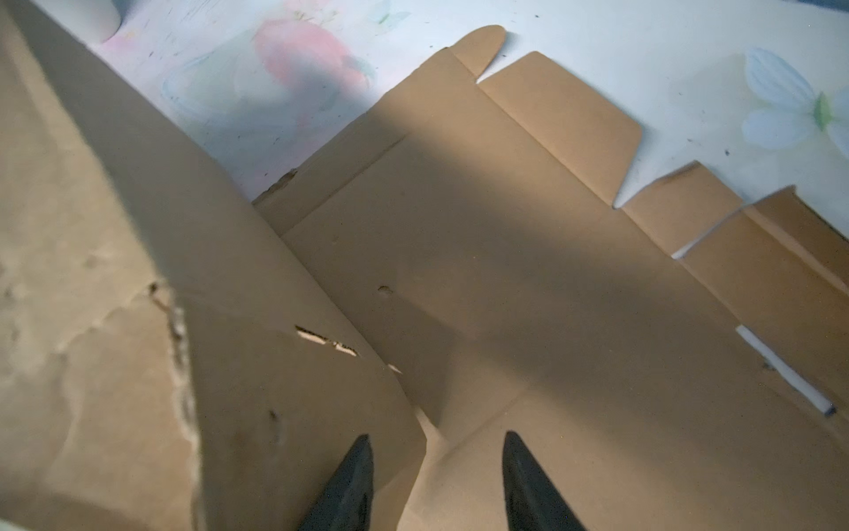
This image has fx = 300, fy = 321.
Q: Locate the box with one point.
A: (529,275)
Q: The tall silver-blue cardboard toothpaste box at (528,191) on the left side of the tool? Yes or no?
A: not in frame
